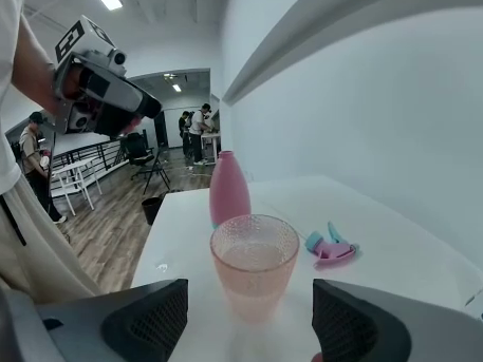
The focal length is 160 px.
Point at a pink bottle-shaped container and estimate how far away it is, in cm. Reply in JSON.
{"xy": [228, 189], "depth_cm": 28.0}
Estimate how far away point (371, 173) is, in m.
0.47
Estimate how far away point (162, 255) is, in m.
0.25
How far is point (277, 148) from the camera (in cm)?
120.5
